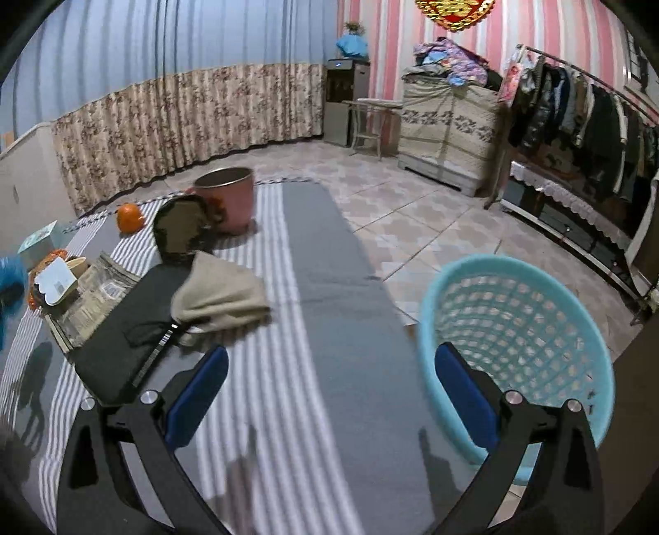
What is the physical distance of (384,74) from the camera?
2.004 meters

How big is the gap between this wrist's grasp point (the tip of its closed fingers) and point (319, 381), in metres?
0.051

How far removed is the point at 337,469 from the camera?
11.3cm

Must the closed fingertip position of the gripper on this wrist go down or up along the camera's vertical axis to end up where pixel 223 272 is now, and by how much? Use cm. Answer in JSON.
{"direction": "up", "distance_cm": 3.5}

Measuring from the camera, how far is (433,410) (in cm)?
14.0

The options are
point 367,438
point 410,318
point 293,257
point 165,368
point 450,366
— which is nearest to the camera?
point 450,366

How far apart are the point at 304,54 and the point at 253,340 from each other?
2.939m

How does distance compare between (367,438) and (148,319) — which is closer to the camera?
(367,438)

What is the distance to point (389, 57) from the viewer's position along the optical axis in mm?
1856

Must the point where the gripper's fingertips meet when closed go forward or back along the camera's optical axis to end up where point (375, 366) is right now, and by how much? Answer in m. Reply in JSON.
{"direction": "forward", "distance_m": 0.042}

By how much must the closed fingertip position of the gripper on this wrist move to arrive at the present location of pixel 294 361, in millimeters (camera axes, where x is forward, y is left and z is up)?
(43, 27, -29)

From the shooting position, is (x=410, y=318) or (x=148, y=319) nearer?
(x=148, y=319)

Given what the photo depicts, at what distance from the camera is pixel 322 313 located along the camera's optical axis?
0.209 metres

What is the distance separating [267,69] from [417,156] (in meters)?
1.702

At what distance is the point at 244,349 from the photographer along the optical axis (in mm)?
177

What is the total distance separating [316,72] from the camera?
2.164 metres

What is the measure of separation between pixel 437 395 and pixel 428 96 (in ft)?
6.667

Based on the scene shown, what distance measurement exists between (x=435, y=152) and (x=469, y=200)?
0.455m

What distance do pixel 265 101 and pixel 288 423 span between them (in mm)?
2742

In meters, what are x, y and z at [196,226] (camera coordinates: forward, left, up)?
(0.235, 0.139, 0.045)

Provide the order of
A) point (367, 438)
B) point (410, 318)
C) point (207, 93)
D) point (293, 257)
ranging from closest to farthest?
point (367, 438), point (293, 257), point (410, 318), point (207, 93)

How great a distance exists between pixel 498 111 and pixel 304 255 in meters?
1.864

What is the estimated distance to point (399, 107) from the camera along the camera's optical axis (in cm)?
190.8

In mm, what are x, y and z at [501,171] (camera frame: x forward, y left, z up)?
(1552, -1332, 774)

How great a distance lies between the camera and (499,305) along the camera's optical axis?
0.274m

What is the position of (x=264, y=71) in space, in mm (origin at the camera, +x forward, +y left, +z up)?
(1873, 653, 1955)

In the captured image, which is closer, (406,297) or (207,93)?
(406,297)
